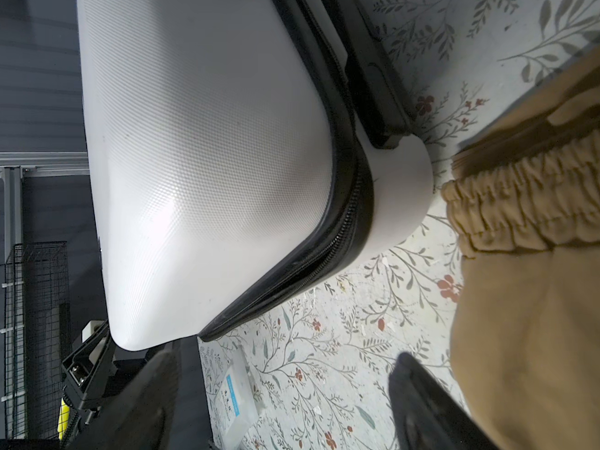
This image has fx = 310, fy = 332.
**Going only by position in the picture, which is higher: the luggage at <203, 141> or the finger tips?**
The luggage at <203, 141> is higher in the picture.

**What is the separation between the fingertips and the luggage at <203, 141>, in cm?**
About 7.5 cm straight-line.

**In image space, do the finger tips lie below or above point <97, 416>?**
In the shot, the finger tips are above point <97, 416>.

